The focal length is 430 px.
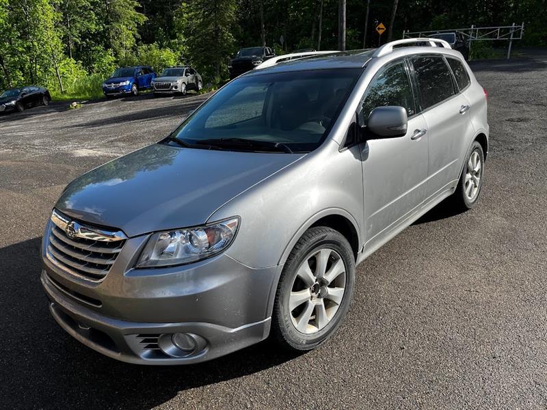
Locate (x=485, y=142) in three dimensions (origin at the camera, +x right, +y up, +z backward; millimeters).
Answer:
(2482, 731, -5055)

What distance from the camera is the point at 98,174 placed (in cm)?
305

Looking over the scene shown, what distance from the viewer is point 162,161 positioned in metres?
3.05

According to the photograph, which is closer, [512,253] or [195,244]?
[195,244]

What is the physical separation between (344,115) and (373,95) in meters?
0.44

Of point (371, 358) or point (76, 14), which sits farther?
point (76, 14)

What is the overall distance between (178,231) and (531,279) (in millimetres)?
2895

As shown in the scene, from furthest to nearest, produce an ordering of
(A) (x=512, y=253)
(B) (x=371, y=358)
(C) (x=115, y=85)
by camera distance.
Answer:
1. (C) (x=115, y=85)
2. (A) (x=512, y=253)
3. (B) (x=371, y=358)

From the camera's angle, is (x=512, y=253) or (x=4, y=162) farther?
(x=4, y=162)

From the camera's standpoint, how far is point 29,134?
14.8m

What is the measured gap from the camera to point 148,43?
202 ft

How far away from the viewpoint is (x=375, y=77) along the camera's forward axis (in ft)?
10.9

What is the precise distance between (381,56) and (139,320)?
271cm

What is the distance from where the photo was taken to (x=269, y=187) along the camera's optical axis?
2428 mm

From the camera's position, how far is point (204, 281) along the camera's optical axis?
7.13ft

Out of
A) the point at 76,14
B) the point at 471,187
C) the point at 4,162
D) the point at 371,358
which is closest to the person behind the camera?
the point at 371,358

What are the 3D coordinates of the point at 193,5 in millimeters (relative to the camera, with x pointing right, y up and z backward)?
(-5550, 13888, -30125)

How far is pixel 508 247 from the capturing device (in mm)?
4066

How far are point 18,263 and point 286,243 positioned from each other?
316 centimetres

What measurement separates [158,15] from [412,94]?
6594cm

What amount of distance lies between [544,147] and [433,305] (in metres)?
5.77

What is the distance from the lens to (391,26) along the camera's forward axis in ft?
119

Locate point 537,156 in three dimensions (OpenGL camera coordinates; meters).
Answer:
(4.28, 0.79, -7.03)
